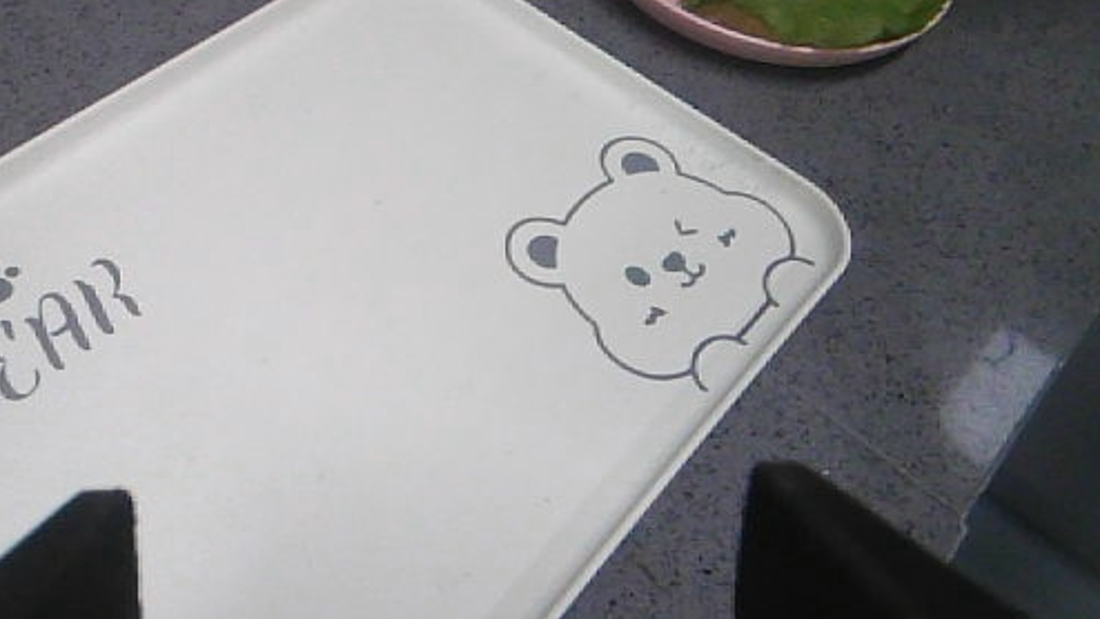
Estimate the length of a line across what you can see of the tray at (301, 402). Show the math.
Physical span ≈ 26.5 cm
Opposite edges: (3, 160), (560, 612)
Apparent span = √((560 - 3)² + (612 - 160)²) = 717 px
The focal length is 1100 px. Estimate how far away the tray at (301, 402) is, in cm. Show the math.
Distance = focal length × physical span / apparent span = 1100 × 26.5 / 717 = 40.7 cm
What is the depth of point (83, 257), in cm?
41.2
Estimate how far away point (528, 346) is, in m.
0.414
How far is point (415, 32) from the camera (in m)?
0.513
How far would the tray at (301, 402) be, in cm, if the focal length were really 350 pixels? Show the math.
Distance = focal length × physical span / apparent span = 350 × 26.5 / 717 = 12.9 cm
